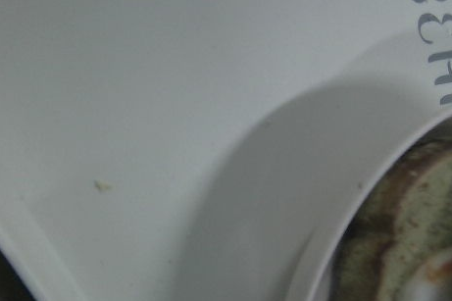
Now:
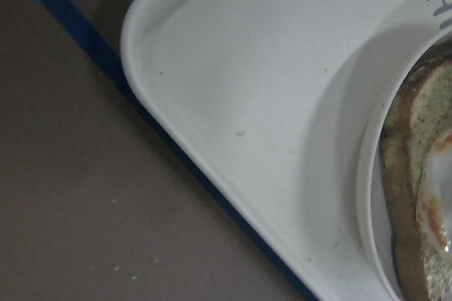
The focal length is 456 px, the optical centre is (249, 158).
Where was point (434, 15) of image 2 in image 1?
[435, 83]
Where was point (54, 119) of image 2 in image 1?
out of view
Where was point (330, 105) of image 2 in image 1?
[269, 172]
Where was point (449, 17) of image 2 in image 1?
out of view
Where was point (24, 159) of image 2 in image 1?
out of view
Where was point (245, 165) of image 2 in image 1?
[103, 240]
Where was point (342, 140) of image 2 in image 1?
[278, 229]
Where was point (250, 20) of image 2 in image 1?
[160, 12]
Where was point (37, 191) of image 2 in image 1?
out of view
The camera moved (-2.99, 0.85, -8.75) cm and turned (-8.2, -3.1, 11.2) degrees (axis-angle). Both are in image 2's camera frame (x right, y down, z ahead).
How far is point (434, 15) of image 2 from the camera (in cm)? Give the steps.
Match in image 1: (435, 83)
Lens distortion: small
With the camera's turn undone = (435, 83) rotated by (8.2, 3.1, -11.2) degrees = (447, -29)
Disparity in y = -29 − 15 = -44 px
Pixels from centre = -29 − 158 = -187 px
Depth = (focal length × move down − pixels from centre × move ahead) ÷ disparity = (456 × 0.85 − (-187) × (-8.75)) ÷ (-44) = (387.6 − 1636.25) ÷ (-44) = -1248.65 ÷ (-44) = 28.4 cm
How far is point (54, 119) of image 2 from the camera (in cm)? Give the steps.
Match in image 1: out of view, so can't triangulate
Depth ≈ 18.4 cm
